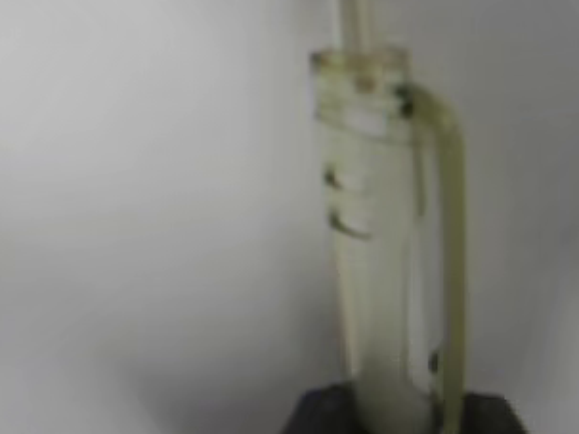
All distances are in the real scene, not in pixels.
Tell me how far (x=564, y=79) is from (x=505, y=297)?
32mm

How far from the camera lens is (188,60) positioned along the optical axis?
0.119m

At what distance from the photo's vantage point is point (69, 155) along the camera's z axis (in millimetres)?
125

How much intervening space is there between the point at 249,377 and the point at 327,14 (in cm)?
5.4

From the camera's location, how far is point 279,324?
0.438 feet

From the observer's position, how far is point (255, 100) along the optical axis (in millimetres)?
121

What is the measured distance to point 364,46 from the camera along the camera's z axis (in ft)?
0.383

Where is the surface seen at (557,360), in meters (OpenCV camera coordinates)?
(0.039, 0.021, 0.134)

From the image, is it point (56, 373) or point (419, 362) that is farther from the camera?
point (56, 373)

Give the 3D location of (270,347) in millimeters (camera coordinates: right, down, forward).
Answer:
(-3, 19, 135)

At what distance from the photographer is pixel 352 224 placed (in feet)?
0.354

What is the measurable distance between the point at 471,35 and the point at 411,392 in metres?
0.045

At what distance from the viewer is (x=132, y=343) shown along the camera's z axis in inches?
5.33

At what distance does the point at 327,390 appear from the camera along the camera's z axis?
0.122 meters

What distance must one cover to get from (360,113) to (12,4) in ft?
0.148

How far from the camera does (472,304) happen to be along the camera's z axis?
130 millimetres

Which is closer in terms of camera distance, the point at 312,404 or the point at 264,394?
the point at 312,404

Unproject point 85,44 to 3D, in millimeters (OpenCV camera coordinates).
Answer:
(-25, -21, 119)

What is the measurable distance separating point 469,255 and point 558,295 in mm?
15

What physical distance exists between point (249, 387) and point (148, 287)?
21 mm

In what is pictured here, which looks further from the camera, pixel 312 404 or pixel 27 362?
pixel 27 362
